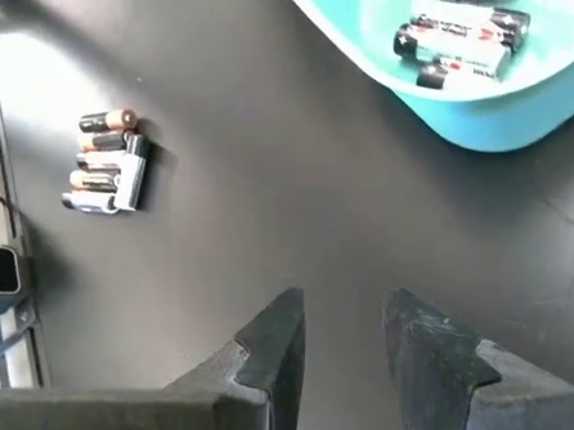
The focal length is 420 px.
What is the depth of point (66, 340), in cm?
29.1
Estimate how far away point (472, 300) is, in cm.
16.9
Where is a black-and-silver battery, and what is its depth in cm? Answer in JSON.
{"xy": [88, 201], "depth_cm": 28.4}
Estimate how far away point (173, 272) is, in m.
0.252
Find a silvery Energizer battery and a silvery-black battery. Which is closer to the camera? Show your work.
Silvery Energizer battery: pixel (134, 160), depth: about 27.1 cm
Silvery-black battery: pixel (422, 44), depth: about 18.4 cm
Depths: 18.4 < 27.1
Closer: silvery-black battery
